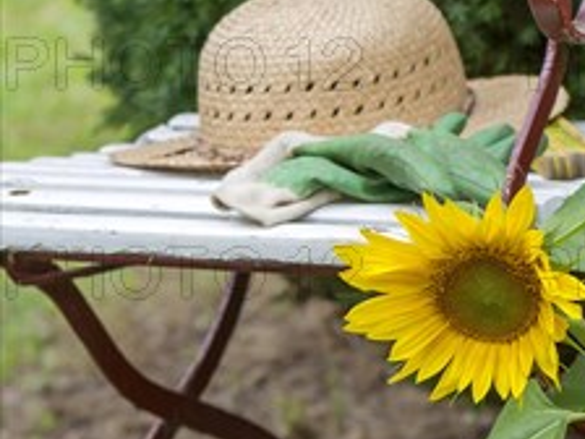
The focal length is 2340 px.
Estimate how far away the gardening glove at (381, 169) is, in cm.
218.6
